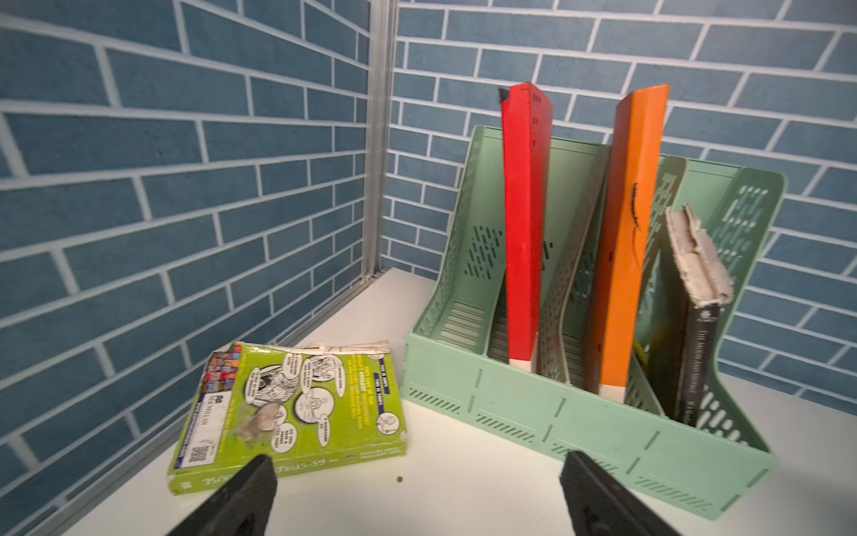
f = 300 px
From the end effector fingertips to the dark book @ (694, 283) it is 0.252 meters.
The green book @ (308, 406) is located 0.233 meters from the end effector's fingertips.
